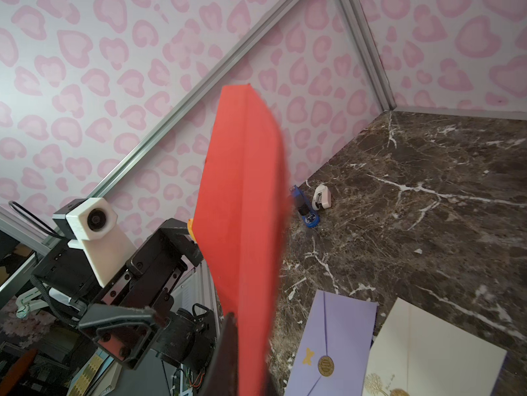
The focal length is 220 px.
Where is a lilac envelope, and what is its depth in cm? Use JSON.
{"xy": [340, 322], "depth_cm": 37.3}
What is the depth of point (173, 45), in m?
0.548
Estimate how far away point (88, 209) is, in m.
0.192
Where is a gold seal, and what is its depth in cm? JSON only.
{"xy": [325, 365], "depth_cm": 35.0}
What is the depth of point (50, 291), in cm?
25.6
